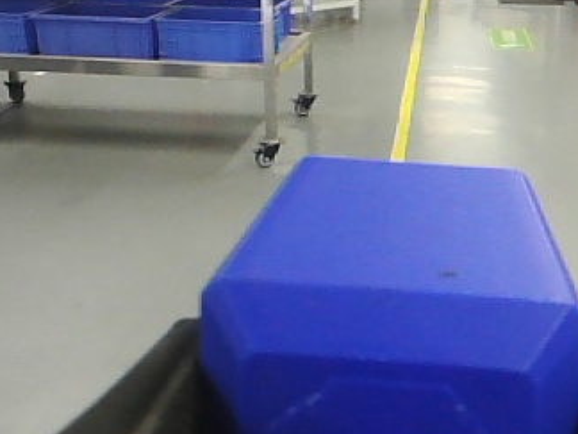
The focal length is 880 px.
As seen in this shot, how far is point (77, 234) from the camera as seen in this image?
9.433 feet

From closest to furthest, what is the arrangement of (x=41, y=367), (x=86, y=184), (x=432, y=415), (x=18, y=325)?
(x=432, y=415)
(x=41, y=367)
(x=18, y=325)
(x=86, y=184)

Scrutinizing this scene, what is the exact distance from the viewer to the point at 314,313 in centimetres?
9.6

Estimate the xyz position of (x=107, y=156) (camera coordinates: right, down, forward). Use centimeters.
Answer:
(-70.1, -24.1, 358.5)

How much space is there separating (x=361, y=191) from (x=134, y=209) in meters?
2.966

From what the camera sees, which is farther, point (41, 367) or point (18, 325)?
point (18, 325)

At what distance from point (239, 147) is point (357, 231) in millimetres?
3550

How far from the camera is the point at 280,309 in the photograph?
3.82 inches

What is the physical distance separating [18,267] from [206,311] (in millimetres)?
2681

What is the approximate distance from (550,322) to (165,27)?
3.428 metres

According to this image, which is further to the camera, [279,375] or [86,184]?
[86,184]

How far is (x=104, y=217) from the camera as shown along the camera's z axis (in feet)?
9.867

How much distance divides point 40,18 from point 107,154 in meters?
0.570

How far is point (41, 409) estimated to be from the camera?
200.6cm

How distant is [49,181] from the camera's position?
332.3 cm

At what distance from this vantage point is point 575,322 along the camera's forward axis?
9.6cm

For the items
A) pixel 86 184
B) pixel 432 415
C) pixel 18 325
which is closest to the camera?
pixel 432 415

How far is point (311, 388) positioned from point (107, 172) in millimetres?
3390

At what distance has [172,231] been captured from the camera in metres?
2.881

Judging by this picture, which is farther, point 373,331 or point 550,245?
point 550,245

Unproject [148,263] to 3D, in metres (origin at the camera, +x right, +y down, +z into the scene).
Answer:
(-0.402, 0.134, 2.666)

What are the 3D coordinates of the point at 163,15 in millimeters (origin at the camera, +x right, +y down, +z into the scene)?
(-482, -785, 3485)

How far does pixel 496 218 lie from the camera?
119mm
